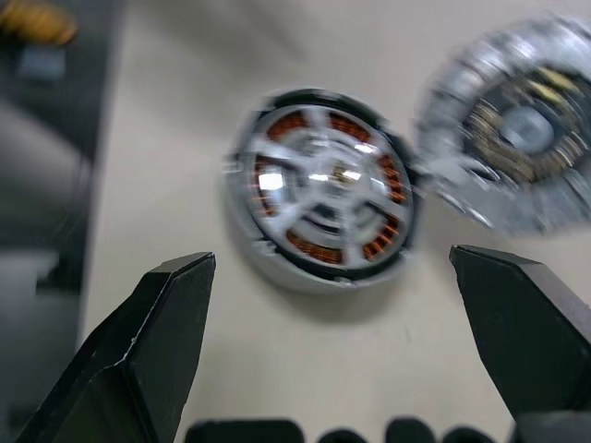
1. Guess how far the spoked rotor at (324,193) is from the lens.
16.4 cm or so.
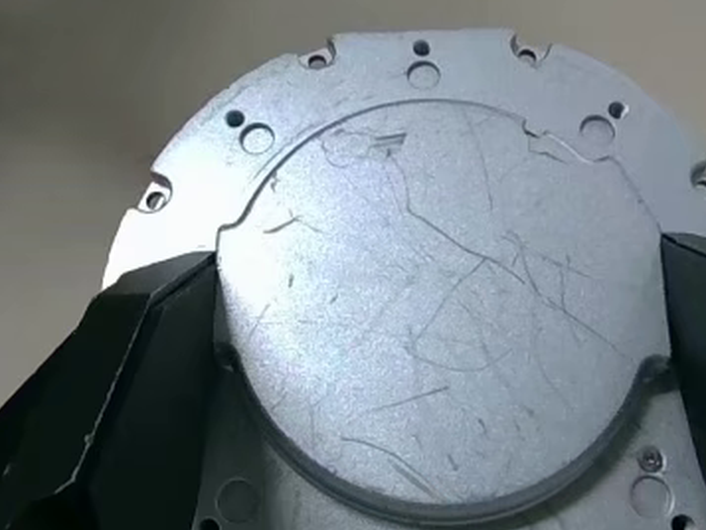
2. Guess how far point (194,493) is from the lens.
8.8 cm or so.
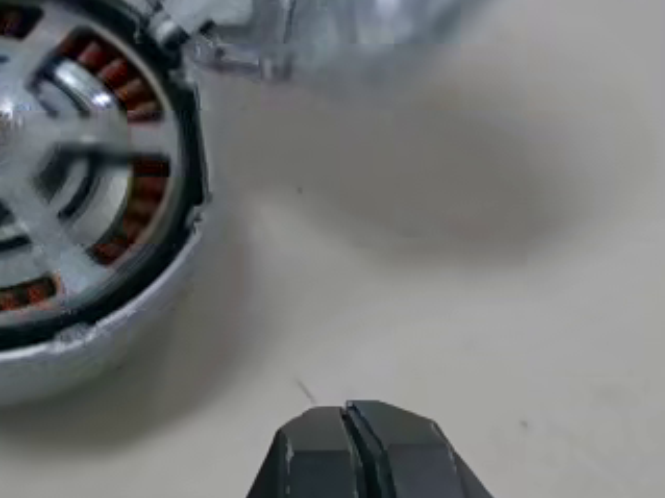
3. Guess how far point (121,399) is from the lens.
16.5 cm or so.
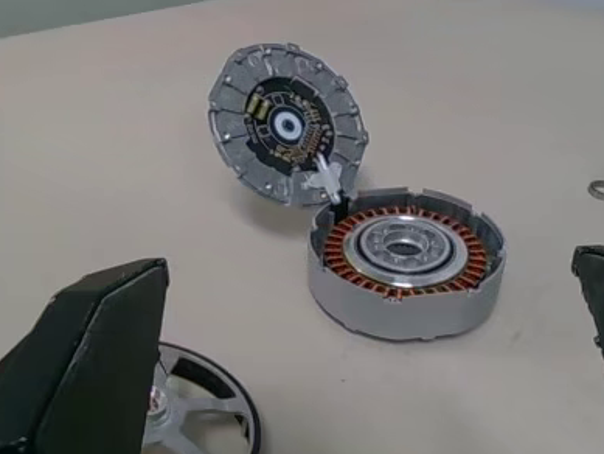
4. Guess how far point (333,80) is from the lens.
31.3 cm or so.
